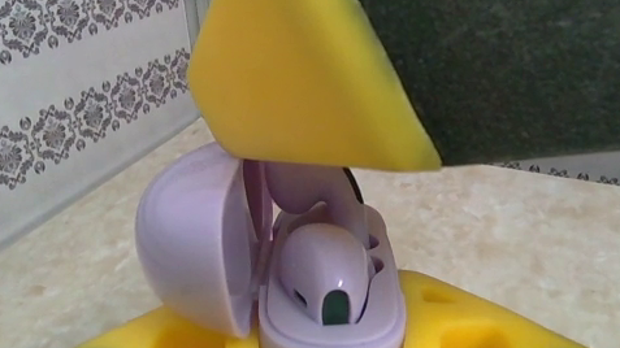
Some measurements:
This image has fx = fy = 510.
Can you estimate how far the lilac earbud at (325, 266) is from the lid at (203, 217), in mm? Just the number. 17
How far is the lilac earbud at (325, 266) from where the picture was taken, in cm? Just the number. 6.7
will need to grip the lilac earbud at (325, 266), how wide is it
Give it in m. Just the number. 0.013
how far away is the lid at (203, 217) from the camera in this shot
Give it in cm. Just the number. 6.4
